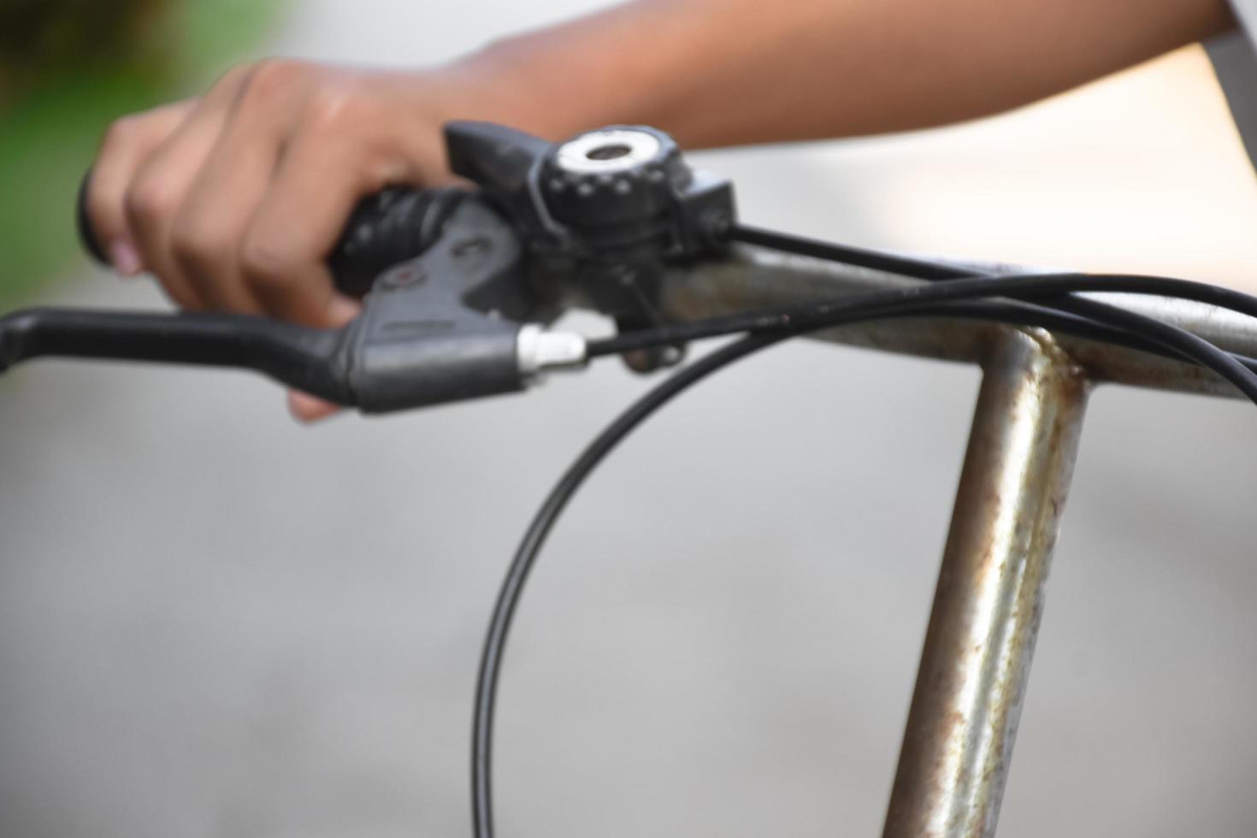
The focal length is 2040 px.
Out of the black handlebar grip and pixel 829,123, the one further from the camera is pixel 829,123.
Comparing the brake lever at pixel 448,273 and pixel 835,2, the smaller distance from the camera belongs to the brake lever at pixel 448,273.
Pixel 960,554 is at a depth of 42.7 cm.
Measured from the camera, pixel 721,17 is 59.4 cm away.
The estimated distance from the black handlebar grip at pixel 362,234 to the brake lever at pixel 448,273 is 6.4 cm.
